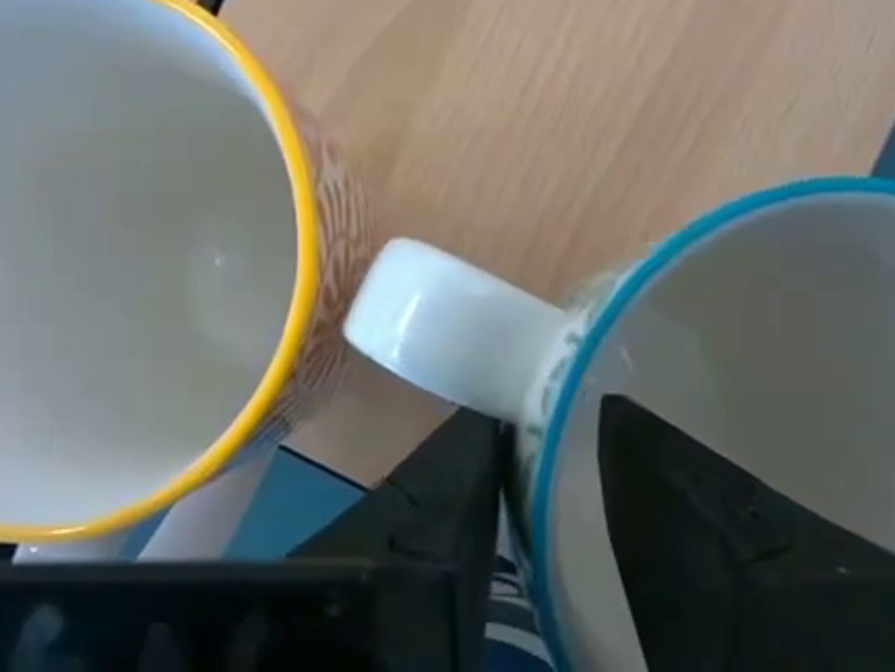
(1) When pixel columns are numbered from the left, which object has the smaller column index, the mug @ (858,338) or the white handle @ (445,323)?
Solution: The white handle.
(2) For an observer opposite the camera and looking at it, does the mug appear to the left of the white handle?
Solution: Yes.
